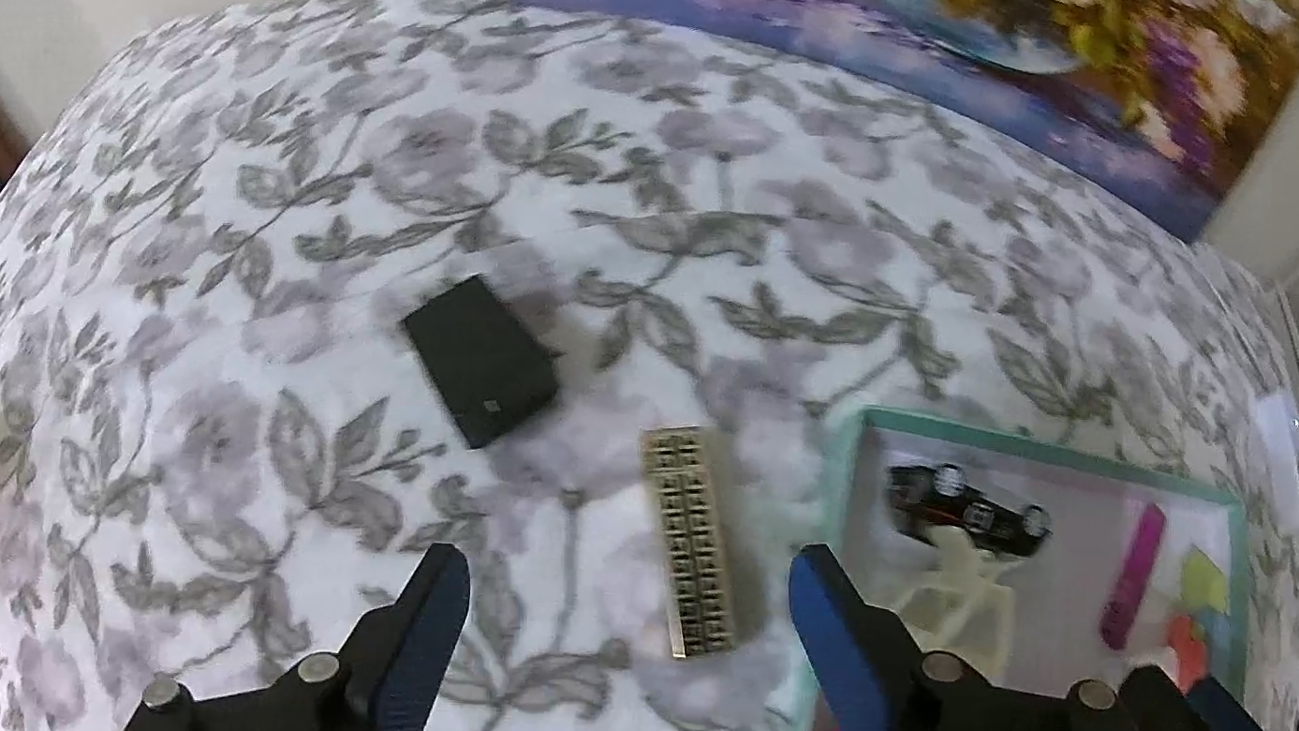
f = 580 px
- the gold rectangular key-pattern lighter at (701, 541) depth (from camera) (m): 0.192
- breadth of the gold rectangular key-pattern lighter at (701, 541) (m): 0.019
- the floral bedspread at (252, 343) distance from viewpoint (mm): 221
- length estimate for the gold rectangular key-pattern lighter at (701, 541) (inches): 3.1
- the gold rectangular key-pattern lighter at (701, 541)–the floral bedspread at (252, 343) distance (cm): 21.1
